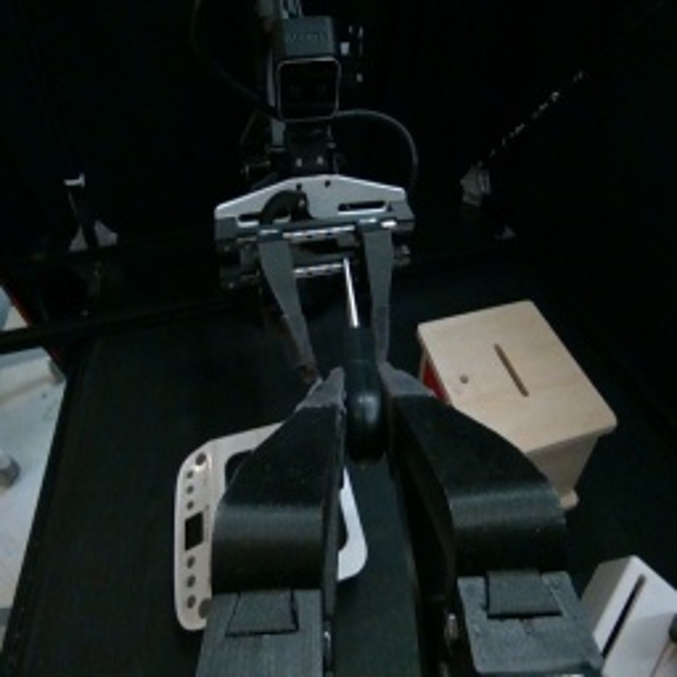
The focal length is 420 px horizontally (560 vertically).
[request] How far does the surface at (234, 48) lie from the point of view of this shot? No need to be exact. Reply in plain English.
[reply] Roughly 65 cm from the viewpoint.
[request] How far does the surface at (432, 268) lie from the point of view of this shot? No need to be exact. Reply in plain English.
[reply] Roughly 76 cm from the viewpoint.
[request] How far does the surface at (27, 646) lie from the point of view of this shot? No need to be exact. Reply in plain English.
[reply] Roughly 38 cm from the viewpoint.
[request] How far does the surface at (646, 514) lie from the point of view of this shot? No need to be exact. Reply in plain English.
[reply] Roughly 46 cm from the viewpoint.
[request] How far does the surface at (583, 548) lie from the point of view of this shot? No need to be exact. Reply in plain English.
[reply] Roughly 44 cm from the viewpoint.
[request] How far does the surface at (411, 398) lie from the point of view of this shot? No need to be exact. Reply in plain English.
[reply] Roughly 11 cm from the viewpoint.
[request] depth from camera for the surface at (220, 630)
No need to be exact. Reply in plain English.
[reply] It's roughly 7 cm from the lens.
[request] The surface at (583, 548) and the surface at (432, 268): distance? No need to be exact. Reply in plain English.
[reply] Around 42 cm, point to point.
